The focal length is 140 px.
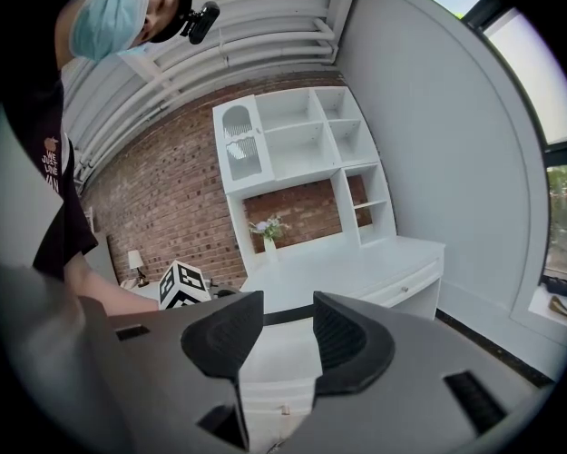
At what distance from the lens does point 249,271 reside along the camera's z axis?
32.19 inches

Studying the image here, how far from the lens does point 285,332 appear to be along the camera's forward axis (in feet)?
1.643

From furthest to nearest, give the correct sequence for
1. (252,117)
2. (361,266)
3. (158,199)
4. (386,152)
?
1. (158,199)
2. (386,152)
3. (252,117)
4. (361,266)

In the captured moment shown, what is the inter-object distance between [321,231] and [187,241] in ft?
3.942

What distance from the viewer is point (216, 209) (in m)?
1.096

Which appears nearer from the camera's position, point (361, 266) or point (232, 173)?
point (361, 266)

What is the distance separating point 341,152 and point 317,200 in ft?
1.460

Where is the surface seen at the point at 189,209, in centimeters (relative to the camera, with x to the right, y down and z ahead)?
(-85.4, -15.7, 110.5)

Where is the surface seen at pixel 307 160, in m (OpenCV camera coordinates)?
(0.179, -0.511, 0.981)

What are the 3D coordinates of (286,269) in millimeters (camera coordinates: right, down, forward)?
(15, 247, 786)

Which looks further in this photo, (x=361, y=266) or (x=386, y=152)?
(x=386, y=152)

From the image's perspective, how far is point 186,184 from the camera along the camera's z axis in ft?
3.575

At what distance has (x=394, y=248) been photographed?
2.064 ft

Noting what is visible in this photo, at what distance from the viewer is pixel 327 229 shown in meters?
1.086

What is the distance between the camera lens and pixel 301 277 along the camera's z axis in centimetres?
63.8

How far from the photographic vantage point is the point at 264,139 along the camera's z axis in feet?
2.403

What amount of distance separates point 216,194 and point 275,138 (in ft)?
2.163

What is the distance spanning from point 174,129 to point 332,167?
1.641 metres

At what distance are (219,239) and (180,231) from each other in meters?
0.425

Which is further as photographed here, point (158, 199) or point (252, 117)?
point (158, 199)

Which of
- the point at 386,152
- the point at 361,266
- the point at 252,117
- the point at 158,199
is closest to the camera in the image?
the point at 361,266

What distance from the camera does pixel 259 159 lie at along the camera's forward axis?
0.742 m

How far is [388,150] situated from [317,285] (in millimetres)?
1179
